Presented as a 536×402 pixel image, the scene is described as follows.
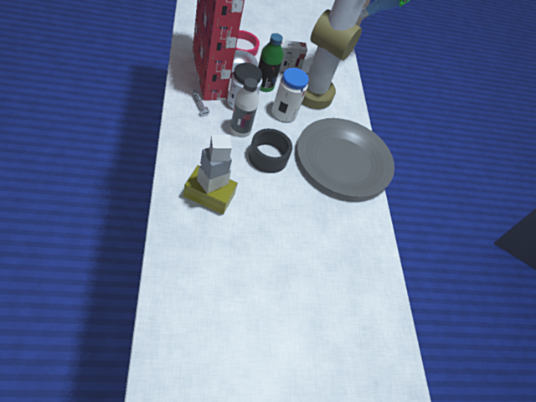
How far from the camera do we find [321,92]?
1198mm

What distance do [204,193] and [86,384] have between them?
3.277 feet

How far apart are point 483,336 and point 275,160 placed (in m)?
1.460

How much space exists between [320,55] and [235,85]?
0.217m

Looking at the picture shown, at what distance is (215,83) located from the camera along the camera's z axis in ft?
3.649

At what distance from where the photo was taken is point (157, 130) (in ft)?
7.336

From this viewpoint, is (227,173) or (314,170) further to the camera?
(314,170)

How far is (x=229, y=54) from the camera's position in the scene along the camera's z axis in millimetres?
1049

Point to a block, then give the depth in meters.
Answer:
[220, 147], 0.848 meters

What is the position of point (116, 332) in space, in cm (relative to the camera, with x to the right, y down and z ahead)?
(-54.2, 47.3, 166.7)

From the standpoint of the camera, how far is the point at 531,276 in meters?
2.203

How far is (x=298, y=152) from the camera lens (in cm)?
108.7

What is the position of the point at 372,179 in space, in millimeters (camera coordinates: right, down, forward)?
(248, -51, 1107)

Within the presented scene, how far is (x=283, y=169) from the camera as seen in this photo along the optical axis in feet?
3.540

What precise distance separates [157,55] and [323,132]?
1.677 m

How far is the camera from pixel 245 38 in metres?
1.317

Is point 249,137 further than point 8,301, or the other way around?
point 8,301

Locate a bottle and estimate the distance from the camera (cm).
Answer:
[270,62], 113.6 cm

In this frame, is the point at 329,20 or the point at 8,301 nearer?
the point at 329,20
